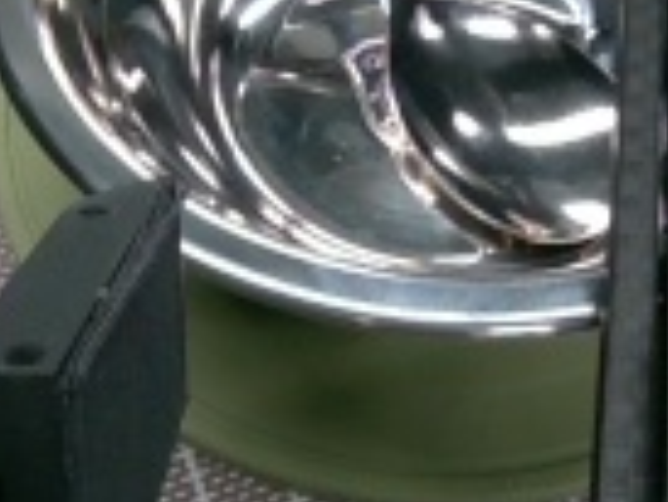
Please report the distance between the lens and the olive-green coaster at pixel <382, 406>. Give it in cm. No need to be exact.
Around 16 cm.
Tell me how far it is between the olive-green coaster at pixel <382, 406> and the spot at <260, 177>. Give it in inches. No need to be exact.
approx 2 in
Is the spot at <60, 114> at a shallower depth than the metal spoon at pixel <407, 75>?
Yes.
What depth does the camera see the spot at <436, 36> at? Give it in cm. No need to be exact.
That's 18 cm.
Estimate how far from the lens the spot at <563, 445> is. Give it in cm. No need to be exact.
Its depth is about 16 cm.
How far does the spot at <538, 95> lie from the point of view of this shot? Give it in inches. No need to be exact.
About 7 in.
